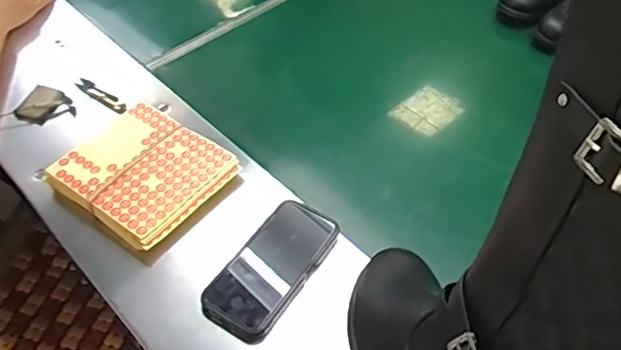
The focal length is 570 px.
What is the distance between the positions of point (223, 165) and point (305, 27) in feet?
1.484

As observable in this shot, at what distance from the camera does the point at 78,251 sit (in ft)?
2.144

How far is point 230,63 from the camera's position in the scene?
98.5 cm

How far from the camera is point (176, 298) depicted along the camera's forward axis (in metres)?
0.599

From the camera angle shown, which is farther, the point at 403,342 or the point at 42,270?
the point at 42,270

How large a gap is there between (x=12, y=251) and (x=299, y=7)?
65.1 centimetres

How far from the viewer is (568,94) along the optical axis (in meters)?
0.274

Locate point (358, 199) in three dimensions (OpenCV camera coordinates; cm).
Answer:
(6.1, 3.2, 73.3)

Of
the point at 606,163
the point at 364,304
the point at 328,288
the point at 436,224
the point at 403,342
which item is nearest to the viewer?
the point at 606,163

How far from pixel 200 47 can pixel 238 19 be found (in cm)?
8.8

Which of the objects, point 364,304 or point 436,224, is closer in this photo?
point 364,304

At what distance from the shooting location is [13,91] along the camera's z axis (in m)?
0.822

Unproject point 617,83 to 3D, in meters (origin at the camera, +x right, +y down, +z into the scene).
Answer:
(0.130, -0.039, 0.240)

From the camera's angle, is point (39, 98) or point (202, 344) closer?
point (202, 344)

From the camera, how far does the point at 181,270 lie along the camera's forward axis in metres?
0.619

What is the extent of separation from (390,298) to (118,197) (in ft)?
1.207

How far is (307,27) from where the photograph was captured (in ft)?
3.484

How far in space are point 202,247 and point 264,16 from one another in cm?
52.0

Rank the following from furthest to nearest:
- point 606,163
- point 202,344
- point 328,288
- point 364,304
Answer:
point 328,288 > point 202,344 > point 364,304 > point 606,163

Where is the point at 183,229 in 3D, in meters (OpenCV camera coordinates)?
(-0.145, 0.062, 0.654)

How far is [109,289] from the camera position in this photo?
24.22 inches

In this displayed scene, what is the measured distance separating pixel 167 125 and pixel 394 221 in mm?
316

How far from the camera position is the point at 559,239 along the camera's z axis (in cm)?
28.5
